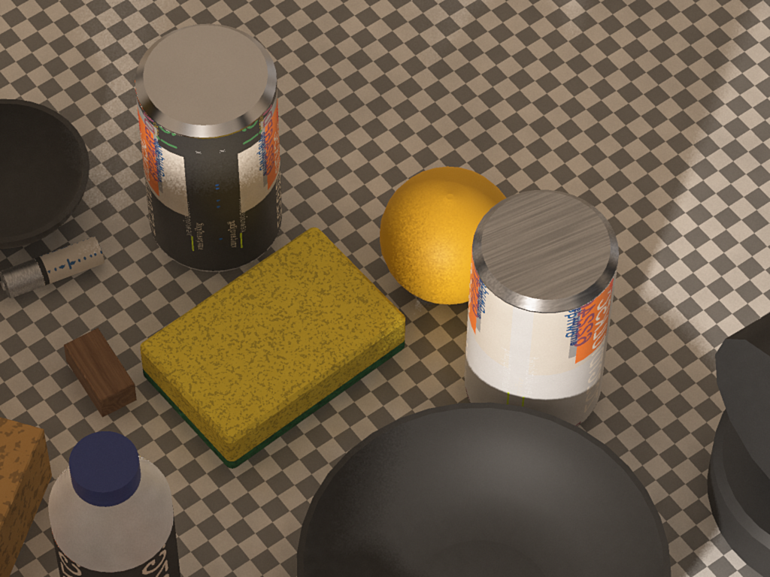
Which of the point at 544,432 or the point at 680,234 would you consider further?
the point at 680,234

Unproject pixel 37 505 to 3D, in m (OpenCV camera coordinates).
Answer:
(-0.163, 0.102, 1.398)

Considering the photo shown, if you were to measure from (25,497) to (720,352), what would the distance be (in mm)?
326

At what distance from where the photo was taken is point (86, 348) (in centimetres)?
143.0

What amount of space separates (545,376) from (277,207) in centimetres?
17.6

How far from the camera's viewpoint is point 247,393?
4.608ft

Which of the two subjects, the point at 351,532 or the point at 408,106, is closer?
the point at 351,532

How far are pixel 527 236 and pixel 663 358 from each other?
5.60 inches

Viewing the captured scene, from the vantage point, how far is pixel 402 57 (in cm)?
154.6

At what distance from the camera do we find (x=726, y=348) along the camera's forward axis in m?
1.31

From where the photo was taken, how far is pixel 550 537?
1388 mm

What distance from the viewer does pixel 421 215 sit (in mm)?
1417

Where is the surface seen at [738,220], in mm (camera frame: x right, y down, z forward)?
(177, -34, 1492)

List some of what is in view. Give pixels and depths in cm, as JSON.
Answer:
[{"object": "battery", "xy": [52, 267], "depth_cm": 145.8}, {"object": "ball", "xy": [435, 231], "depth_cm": 141.3}]

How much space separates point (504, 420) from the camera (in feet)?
4.54

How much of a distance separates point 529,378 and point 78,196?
9.88 inches

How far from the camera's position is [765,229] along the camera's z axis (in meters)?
1.49
